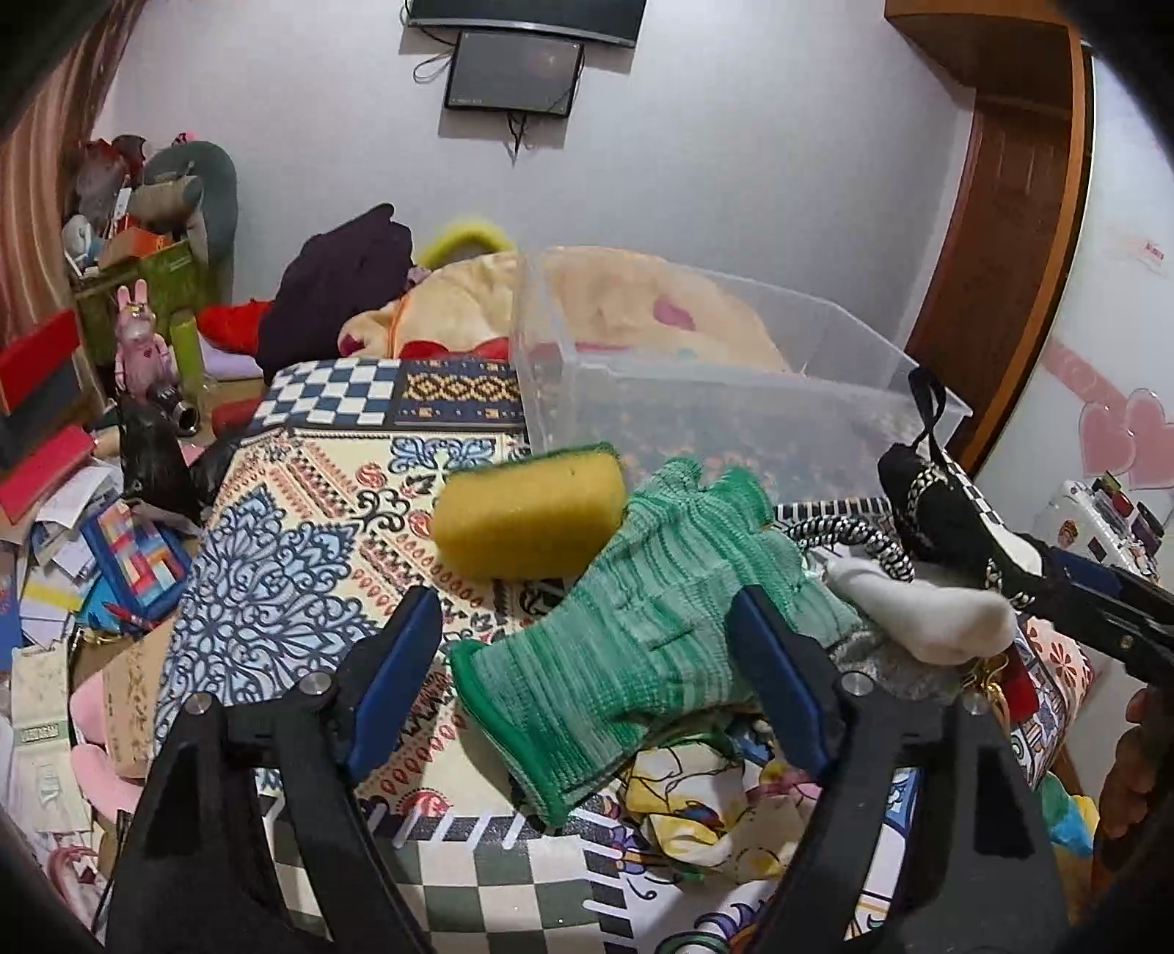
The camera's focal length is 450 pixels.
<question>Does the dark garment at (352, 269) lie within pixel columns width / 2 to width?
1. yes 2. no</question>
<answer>2. no</answer>
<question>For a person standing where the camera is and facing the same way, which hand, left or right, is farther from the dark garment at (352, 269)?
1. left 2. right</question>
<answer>2. right</answer>
